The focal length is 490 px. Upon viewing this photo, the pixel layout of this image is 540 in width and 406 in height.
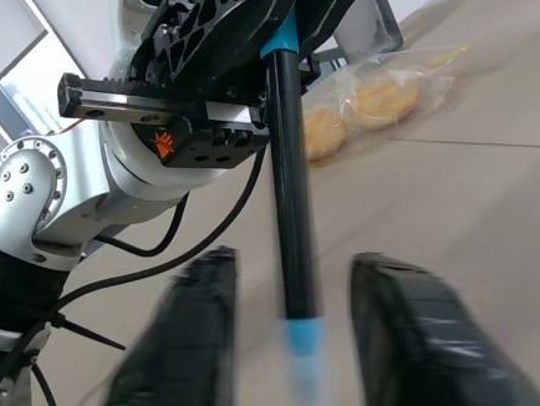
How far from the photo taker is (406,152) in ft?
1.365

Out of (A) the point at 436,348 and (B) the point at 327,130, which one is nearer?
(A) the point at 436,348

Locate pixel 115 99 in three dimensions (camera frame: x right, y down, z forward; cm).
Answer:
(-4.8, -3.2, 15.1)

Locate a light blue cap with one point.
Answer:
(304,338)

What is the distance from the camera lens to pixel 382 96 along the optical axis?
46.7cm

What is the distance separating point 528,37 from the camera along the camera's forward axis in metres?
0.476

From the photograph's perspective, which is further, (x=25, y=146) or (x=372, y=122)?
(x=372, y=122)

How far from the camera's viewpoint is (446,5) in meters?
0.726

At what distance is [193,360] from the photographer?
6.1 centimetres

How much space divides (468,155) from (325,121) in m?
0.170

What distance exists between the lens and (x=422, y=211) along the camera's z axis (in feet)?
1.072

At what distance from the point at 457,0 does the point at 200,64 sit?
683 mm

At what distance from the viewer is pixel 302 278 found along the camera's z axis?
0.108m

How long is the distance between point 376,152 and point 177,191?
257 millimetres

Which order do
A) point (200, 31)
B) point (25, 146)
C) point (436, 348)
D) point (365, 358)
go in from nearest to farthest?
1. point (436, 348)
2. point (365, 358)
3. point (200, 31)
4. point (25, 146)

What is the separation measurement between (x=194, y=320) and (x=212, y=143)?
0.114 meters

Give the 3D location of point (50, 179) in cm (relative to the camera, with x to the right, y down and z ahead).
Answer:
(-11.4, -1.2, 24.8)

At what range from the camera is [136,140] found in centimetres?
20.7
